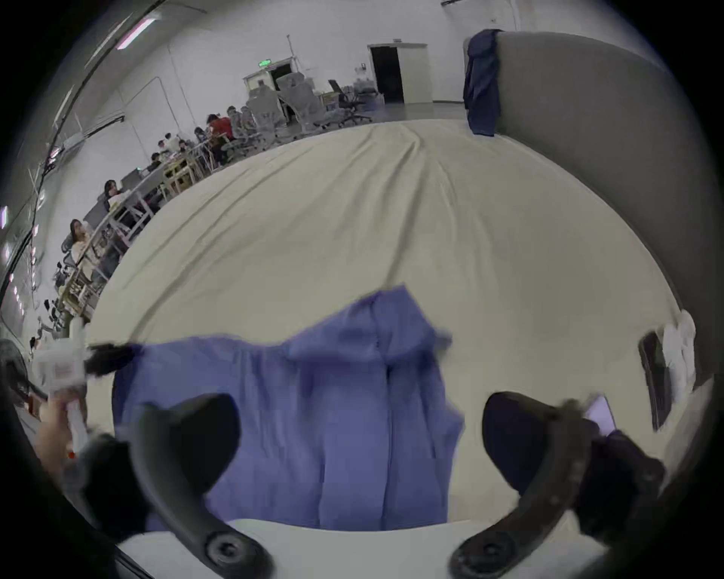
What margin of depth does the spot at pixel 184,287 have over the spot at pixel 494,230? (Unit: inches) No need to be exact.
2 inches
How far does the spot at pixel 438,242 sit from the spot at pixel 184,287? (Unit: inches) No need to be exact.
18 inches
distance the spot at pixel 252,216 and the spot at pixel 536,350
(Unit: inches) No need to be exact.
22 inches
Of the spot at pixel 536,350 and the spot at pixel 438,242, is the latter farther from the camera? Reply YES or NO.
YES
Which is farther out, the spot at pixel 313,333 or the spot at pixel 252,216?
the spot at pixel 252,216
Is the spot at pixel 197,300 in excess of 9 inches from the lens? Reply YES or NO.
YES
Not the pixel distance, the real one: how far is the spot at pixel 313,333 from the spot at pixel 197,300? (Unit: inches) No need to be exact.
10 inches
